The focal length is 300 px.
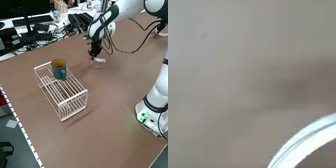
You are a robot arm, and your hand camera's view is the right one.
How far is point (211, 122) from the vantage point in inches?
8.72

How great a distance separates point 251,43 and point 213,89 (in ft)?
0.140

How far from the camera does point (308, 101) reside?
21.1 centimetres

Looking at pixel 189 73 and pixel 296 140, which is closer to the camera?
pixel 296 140

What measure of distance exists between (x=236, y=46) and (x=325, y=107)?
0.076 metres

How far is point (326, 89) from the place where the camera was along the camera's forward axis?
209mm

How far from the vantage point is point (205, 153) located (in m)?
0.224

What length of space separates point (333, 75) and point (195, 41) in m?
0.100

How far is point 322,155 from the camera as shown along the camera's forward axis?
21.3 cm

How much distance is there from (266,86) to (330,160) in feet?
0.239

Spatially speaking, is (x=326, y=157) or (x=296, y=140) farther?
(x=326, y=157)

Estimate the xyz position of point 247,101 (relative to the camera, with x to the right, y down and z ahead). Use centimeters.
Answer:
(-0.3, 1.3, 21.7)

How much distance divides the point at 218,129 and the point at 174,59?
2.36 inches

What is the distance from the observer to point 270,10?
209 mm

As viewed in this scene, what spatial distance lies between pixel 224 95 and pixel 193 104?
0.081 feet

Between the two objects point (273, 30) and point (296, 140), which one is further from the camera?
point (273, 30)

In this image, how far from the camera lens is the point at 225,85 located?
218 mm

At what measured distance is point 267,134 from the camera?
8.53 inches

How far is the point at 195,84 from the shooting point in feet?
0.724

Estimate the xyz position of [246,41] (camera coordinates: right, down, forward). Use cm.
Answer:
(-0.4, -2.9, 21.3)

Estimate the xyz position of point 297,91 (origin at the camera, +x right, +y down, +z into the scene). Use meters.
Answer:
(0.032, 0.005, 0.211)
